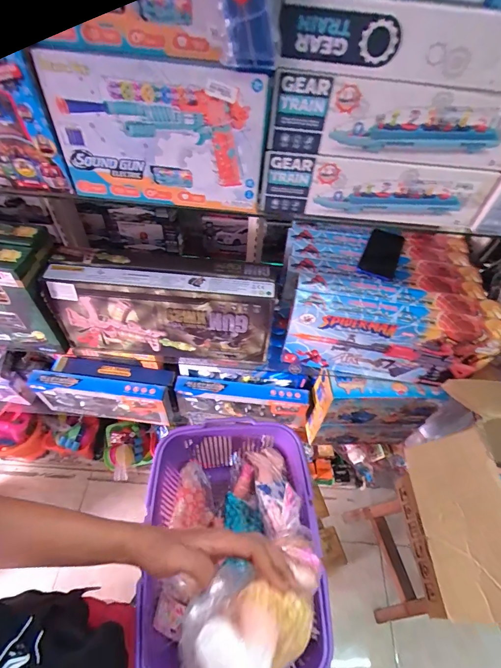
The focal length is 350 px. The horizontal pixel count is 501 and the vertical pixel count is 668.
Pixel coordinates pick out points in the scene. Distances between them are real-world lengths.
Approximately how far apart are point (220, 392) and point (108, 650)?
541mm

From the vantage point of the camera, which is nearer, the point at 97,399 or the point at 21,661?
the point at 21,661

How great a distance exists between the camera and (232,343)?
2.430ft

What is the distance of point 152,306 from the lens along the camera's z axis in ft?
2.188

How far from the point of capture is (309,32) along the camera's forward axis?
1.095 feet

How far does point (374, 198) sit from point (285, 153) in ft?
0.434

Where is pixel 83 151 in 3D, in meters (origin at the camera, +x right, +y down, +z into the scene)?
(-0.203, -0.222, 0.423)

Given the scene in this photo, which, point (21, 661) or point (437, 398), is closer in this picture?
point (21, 661)

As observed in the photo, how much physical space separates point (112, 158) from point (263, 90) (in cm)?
20.1

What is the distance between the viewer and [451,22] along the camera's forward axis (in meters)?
0.323

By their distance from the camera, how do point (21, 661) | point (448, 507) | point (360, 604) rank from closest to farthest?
point (21, 661) → point (448, 507) → point (360, 604)

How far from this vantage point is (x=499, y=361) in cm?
96.1

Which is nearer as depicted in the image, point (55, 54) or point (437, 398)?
point (55, 54)

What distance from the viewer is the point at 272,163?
428 mm

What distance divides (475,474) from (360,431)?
39.5 centimetres

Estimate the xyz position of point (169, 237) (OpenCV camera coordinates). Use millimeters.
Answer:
(-221, -261, 944)

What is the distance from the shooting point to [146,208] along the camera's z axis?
838 millimetres

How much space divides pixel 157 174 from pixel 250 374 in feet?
1.896

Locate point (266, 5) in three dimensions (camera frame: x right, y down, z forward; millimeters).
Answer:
(14, -289, 305)

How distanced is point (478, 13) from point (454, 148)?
0.118m

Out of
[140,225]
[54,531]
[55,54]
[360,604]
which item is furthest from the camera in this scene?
[360,604]

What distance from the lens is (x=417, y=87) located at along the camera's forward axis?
361mm

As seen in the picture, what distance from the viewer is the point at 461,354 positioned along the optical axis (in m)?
0.689
